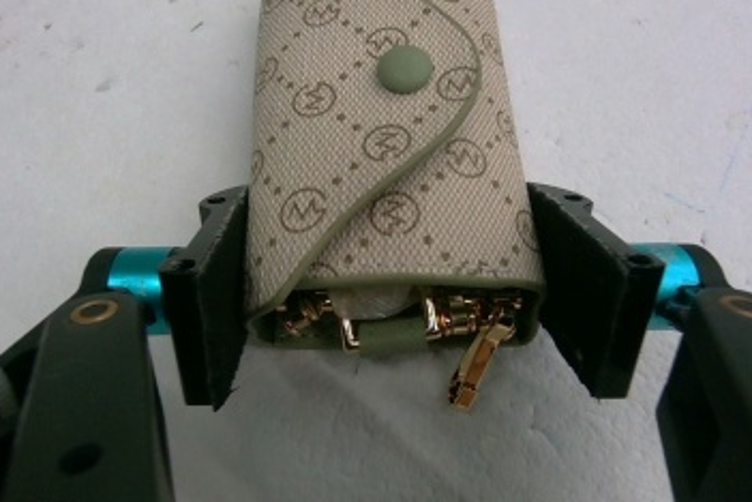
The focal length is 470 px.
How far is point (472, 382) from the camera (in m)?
0.088
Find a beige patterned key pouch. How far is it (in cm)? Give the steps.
Pixel: (393, 260)
Edge pixels: (249, 197), (525, 197)
Size in pixels = 525 - 249 = 276 px
Real size ~ 4.9 cm
Distance from the camera = focal length * real size / size in pixels = 470 * 4.9 / 276 = 8.3 cm
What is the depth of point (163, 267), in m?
0.067
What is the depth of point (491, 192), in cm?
8.7
